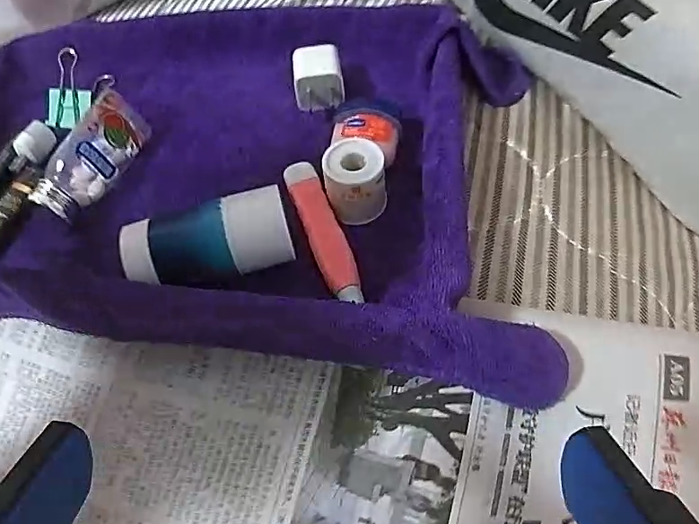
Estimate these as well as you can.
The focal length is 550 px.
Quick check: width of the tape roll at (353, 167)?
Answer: 1.1 in, roughly.
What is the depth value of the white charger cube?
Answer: It's 11.5 in away.
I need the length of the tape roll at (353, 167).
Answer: 1.6 in end to end.
